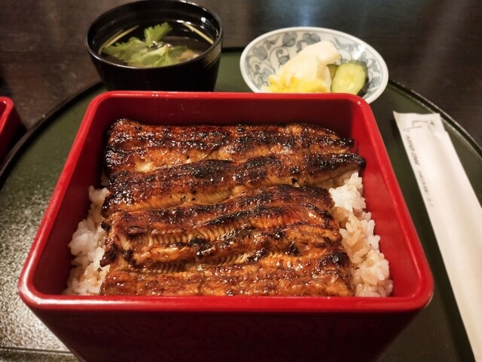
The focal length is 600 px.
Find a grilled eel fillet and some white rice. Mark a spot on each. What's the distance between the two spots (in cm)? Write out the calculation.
Grilled eel fillet: at (223, 210), depth: about 28.1 cm
White rice: at (343, 213), depth: about 29.5 cm
Offset across the image: about 5.8 cm
Depth offset = 29.5 - 28.1 = 1.4 cm
Straight-line distance = sqrt(offset across the image^2 + depth offset^2) = sqrt(5.8^2 + 1.4^2) = 6.0 cm
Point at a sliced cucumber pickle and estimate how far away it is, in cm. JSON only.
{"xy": [349, 78], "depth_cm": 38.9}
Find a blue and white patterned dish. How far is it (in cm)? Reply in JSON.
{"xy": [295, 41], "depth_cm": 42.8}
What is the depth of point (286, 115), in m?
0.329
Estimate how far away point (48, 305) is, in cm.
23.5
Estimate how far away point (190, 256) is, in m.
0.267
